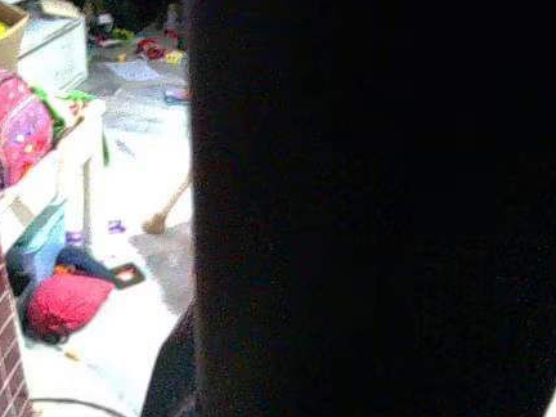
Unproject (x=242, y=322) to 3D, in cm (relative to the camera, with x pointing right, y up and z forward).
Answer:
(-0.4, -1.4, 6.5)

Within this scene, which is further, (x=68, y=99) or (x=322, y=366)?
(x=68, y=99)

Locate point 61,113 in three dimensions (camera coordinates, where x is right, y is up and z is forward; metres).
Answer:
(-0.430, 0.188, 1.013)

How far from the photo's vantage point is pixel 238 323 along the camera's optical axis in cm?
6.5

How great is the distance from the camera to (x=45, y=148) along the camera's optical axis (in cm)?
90.6

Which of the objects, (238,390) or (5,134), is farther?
(5,134)

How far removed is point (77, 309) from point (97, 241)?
220mm

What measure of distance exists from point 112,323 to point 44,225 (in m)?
0.262

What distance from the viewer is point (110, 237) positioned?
1.391 metres

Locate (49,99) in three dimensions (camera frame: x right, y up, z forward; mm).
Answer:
(-454, 216, 1012)

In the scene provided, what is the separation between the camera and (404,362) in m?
0.064

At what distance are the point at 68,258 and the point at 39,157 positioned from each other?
39.9 cm

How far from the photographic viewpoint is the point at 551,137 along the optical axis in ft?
0.187

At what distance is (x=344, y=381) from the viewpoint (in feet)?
0.214

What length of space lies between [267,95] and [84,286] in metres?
1.184

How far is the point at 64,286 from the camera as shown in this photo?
111.7 cm

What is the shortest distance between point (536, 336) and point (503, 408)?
11 millimetres

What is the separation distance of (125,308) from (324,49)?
1.212 m

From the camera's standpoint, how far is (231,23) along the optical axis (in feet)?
0.181

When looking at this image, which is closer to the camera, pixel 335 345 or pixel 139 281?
pixel 335 345

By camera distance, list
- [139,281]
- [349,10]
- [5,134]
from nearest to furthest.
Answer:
1. [349,10]
2. [5,134]
3. [139,281]

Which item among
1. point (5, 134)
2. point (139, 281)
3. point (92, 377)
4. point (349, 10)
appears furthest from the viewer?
point (139, 281)

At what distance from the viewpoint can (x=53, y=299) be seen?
1076 millimetres
